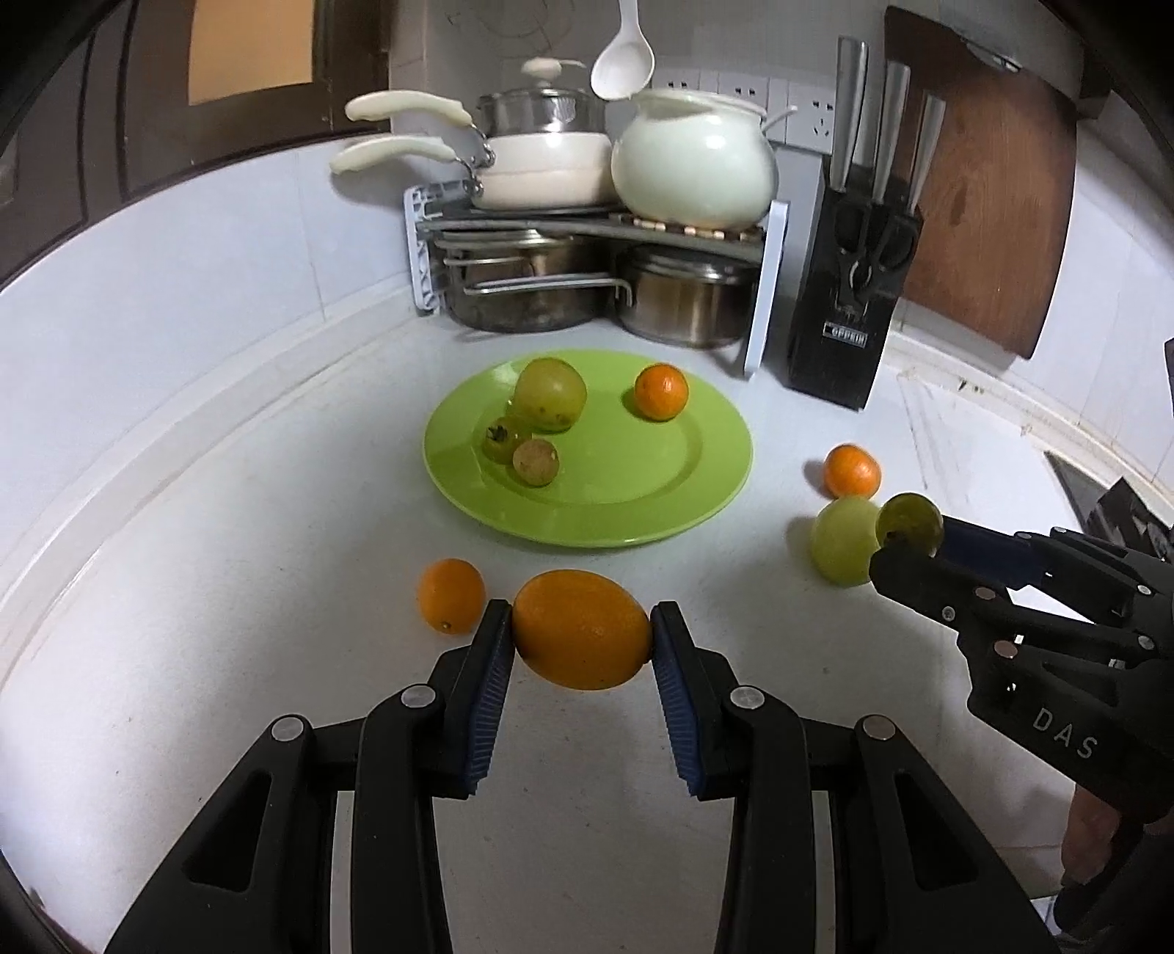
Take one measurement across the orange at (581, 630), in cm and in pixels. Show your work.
Actual size ≈ 3.0 cm
Edge pixels: (581, 570), (581, 689)
Size in pixels = 689 − 570 = 119 px
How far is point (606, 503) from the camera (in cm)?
26.2
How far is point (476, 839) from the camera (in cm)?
13.2
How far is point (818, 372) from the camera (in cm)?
36.2
